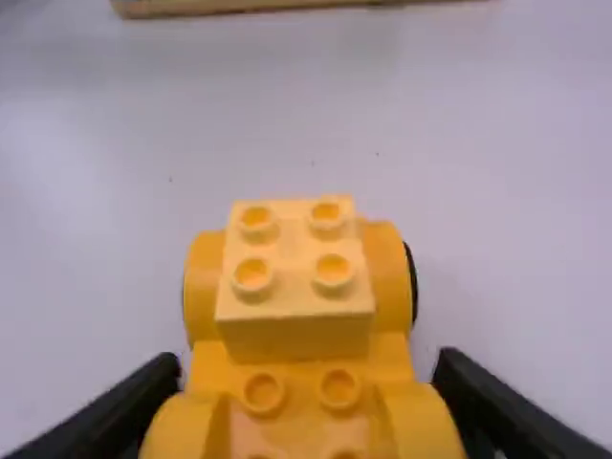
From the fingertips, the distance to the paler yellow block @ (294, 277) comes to 1.2 inches.
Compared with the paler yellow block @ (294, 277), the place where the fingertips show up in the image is lower.
